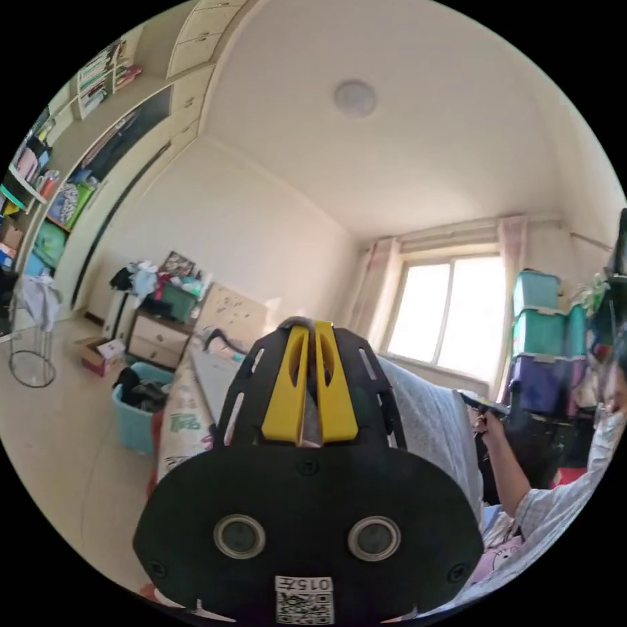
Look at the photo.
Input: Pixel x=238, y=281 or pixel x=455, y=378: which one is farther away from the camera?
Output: pixel x=238, y=281
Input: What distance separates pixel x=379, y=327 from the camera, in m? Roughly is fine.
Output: 2.9 m
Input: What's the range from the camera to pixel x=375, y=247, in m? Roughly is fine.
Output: 3.4 m
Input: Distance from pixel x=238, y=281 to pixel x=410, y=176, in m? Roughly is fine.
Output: 2.7 m
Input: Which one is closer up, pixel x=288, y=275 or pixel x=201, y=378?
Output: pixel x=201, y=378
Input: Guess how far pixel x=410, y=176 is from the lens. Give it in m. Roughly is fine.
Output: 2.0 m
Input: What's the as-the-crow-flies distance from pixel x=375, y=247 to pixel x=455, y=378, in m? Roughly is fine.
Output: 2.6 m
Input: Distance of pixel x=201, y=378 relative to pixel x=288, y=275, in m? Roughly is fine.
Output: 2.2 m
